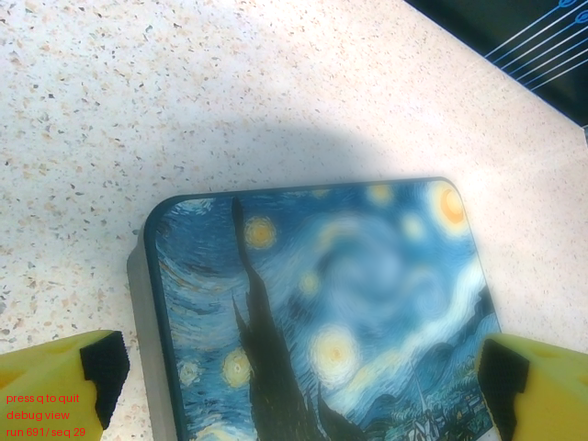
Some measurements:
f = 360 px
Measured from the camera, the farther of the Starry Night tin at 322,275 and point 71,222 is point 71,222.
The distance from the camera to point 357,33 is 32 centimeters.
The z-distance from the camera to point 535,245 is 39 centimeters.
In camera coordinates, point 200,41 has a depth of 23 centimeters.
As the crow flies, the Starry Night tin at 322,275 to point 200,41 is 18 centimeters.
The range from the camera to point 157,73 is 21 centimeters.
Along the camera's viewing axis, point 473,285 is 19 centimeters out.
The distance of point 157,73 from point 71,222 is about 10 centimeters.
